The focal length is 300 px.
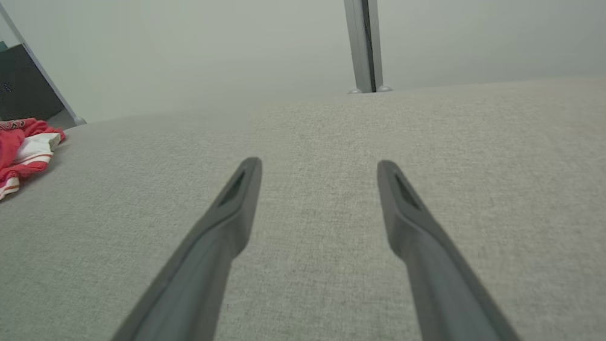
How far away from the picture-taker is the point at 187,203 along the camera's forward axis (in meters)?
0.273

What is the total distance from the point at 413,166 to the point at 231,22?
1.966 ft

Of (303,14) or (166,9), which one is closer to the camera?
(303,14)

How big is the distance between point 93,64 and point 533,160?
1063mm

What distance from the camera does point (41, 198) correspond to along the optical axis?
35.1 cm

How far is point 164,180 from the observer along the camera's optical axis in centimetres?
31.3

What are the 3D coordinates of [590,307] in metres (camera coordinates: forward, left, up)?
(0.135, -0.142, -0.069)

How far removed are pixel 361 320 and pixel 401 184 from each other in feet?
0.336

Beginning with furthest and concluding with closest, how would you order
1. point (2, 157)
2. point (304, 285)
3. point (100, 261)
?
1. point (2, 157)
2. point (100, 261)
3. point (304, 285)

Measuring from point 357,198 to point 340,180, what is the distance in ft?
0.088

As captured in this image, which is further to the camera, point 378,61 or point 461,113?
point 378,61

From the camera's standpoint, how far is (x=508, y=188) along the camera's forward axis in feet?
0.657

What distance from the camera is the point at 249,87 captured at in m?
0.759

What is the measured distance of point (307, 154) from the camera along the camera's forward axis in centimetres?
29.1

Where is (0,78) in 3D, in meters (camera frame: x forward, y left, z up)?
(1.541, 1.586, 0.479)

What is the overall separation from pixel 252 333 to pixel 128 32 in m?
0.852

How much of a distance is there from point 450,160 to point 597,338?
0.141 metres

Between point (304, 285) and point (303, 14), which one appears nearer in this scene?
point (304, 285)

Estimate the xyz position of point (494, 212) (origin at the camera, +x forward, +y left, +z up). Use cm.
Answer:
(18.8, -12.7, -2.8)

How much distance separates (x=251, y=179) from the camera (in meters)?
0.095

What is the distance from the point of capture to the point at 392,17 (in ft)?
1.858

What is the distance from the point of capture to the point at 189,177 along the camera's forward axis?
1.002ft

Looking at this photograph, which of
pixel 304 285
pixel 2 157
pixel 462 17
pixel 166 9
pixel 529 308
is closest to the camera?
pixel 529 308
